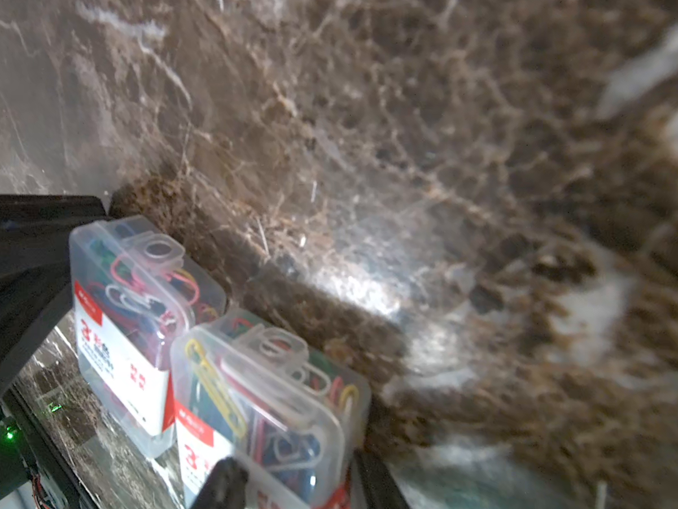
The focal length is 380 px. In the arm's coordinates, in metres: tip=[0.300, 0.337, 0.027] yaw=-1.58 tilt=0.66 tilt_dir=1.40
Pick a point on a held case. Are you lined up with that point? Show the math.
Held case: pixel (267, 408)
Spot straight below the gripper: (300, 473)
Offset right in the image ≈ -0.005 m
Offset up in the image ≈ 0.020 m
Image right, in the arm's axes = (cos(yaw), sin(yaw)) = (cos(-1.58), sin(-1.58)) = (-0.009, -1.000)
Image up, in the arm's axes = (-sin(yaw), cos(yaw)) = (1.000, -0.009)
Move = offset right × image right + offset up × image up = -0.005 × (-0.009, -1.000) + 0.020 × (1.000, -0.009) = (0.020, 0.005) m
Goal = tip + move = (0.300, 0.337) + (0.020, 0.005) = (0.320, 0.342) m
Distance to move = √(0.020² + 0.005²) = 0.021 m
Lined up (within 0.02 m)? 0.021 ≥ 0.02, so no
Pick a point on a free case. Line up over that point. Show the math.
Free case: pixel (133, 301)
Spot straight below the gripper: (300, 473)
Offset right in the image ≈ -0.056 m
Offset up in the image ≈ 0.029 m
Image right, in the arm's axes = (cos(yaw), sin(yaw)) = (cos(-1.58), sin(-1.58)) = (-0.009, -1.000)
Image up, in the arm's axes = (-sin(yaw), cos(yaw)) = (1.000, -0.009)
Move = offset right × image right + offset up × image up = -0.056 × (-0.009, -1.000) + 0.029 × (1.000, -0.009) = (0.030, 0.056) m
Goal = tip + move = (0.300, 0.337) + (0.030, 0.056) = (0.330, 0.393) m
Distance to move = √(0.030² + 0.056²) = 0.064 m
Lined up already (within 0.02 m)? 0.064 ≥ 0.02, so no
